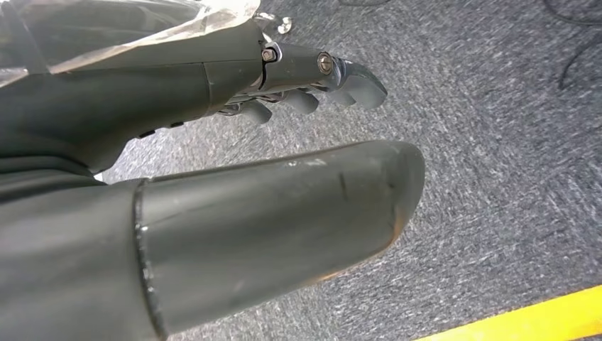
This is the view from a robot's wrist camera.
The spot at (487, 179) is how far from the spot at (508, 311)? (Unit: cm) They're about 24.6 cm apart.
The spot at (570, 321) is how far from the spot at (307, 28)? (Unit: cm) They're about 89.6 cm apart.
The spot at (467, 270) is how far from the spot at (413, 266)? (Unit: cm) They're about 10.5 cm apart.
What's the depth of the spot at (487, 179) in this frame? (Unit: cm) That's 60.4 cm.
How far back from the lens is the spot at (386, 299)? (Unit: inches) Looks like 27.2 in.
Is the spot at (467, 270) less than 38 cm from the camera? no
